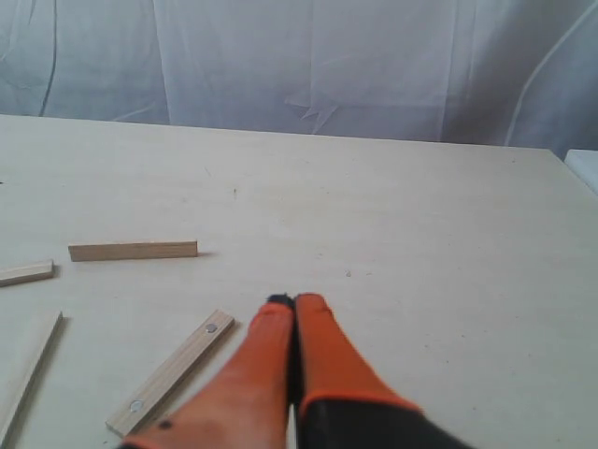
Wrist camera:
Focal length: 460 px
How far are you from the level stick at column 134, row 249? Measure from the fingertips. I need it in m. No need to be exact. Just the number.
0.33

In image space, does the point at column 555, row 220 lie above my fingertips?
yes

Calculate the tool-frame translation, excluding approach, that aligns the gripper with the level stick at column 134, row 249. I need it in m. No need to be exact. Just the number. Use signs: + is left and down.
0.14, 0.11

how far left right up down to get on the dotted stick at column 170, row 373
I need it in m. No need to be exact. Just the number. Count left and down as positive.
0.08, 0.15

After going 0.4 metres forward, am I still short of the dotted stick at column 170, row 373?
no

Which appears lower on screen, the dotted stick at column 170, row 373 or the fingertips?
the dotted stick at column 170, row 373

